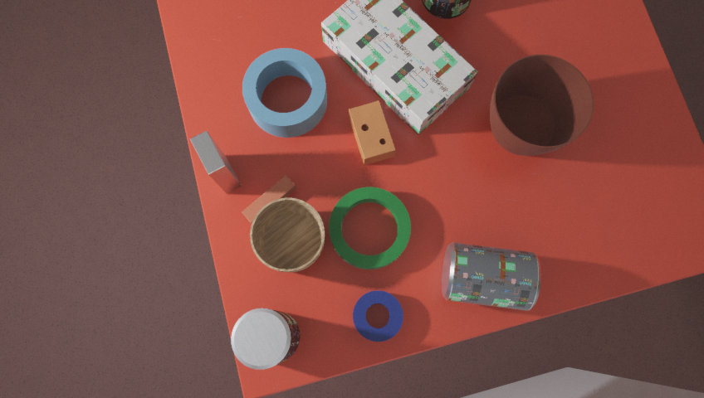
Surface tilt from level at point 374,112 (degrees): 0
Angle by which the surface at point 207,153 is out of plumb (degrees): 90
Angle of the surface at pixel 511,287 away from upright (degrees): 68
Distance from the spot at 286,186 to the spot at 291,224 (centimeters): 5.2
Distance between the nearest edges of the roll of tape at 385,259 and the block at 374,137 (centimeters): 3.7
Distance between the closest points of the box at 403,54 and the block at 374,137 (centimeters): 1.3
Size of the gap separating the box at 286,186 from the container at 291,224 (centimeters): 0.8
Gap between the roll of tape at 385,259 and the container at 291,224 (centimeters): 0.7
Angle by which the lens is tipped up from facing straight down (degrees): 12
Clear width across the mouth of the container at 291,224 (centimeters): 8.8
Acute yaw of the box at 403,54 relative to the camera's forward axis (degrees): 43
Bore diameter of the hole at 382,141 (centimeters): 0.9
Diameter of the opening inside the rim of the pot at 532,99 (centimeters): 12.2
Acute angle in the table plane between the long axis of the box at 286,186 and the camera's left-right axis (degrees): 42
